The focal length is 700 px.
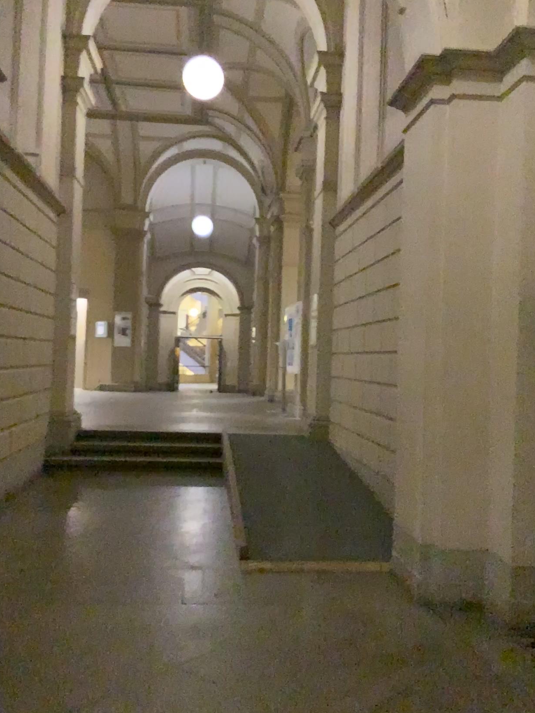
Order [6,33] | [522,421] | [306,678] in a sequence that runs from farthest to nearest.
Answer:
1. [6,33]
2. [522,421]
3. [306,678]

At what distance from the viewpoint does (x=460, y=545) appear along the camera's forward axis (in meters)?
3.90

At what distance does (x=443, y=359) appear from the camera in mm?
3964

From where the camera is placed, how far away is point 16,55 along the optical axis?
186 inches

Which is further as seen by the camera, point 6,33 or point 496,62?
point 6,33

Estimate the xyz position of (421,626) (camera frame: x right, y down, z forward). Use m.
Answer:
(0.77, 1.36, 3.55)

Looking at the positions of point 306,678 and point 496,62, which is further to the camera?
point 496,62

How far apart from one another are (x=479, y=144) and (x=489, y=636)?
8.44 ft

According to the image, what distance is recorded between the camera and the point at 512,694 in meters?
2.90

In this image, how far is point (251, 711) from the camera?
2.66 metres

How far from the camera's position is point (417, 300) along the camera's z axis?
4123 mm

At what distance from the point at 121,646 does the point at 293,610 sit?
961 millimetres

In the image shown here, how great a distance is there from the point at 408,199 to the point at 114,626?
2898 mm

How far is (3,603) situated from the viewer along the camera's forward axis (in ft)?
11.9

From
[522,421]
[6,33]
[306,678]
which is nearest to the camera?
[306,678]

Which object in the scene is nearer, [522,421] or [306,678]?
[306,678]

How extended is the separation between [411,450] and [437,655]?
3.94 ft

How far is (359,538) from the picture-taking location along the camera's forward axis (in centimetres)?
500

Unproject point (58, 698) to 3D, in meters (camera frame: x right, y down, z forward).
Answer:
(-0.80, 1.32, 2.72)

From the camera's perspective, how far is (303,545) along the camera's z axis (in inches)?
190

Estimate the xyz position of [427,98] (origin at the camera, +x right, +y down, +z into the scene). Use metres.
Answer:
(0.96, -1.54, 4.13)

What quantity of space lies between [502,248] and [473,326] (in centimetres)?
45

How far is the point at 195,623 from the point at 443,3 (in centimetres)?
365
